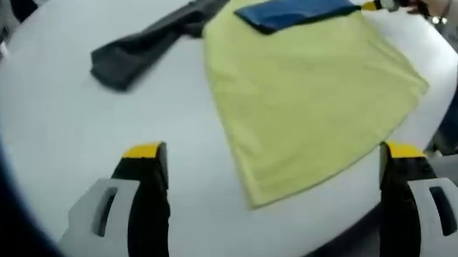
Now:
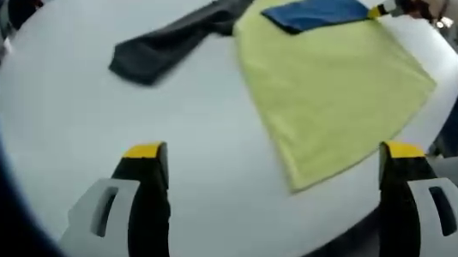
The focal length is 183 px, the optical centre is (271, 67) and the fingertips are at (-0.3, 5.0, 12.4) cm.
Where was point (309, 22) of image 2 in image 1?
[285, 20]
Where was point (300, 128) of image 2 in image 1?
[265, 138]
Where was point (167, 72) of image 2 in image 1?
[140, 77]
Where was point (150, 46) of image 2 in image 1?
[125, 50]
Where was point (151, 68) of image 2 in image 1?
[124, 73]
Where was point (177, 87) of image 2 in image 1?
[151, 92]
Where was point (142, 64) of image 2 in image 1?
[117, 69]
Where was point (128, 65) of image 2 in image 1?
[104, 70]
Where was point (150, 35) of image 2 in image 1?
[125, 39]
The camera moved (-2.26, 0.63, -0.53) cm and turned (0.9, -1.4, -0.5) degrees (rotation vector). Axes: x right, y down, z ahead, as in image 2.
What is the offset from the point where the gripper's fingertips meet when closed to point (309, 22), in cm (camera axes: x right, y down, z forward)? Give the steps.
Same point in image 1: (285, 20)
Lens distortion: too large to triangulate
Depth by eye ~ 33.1 cm
Right of the camera ~ 7.0 cm
Down from the camera ~ -8.5 cm
From the fingertips = (right, down, depth) - fingertips = (7.0, -8.5, 33.1) - (-0.3, 5.0, 12.4) = (7.3, -13.5, 20.7) cm
Between the fingers? no
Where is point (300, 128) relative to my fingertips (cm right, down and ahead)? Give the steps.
Same point in image 1: (265, 138)
Lens distortion: too large to triangulate
Depth by eye ~ 19.8 cm
Right of the camera ~ 3.3 cm
Down from the camera ~ 7.0 cm
From the fingertips = (right, down, depth) - fingertips = (3.3, 7.0, 19.8) - (-0.3, 5.0, 12.4) = (3.6, 2.0, 7.4) cm
Between the fingers? no
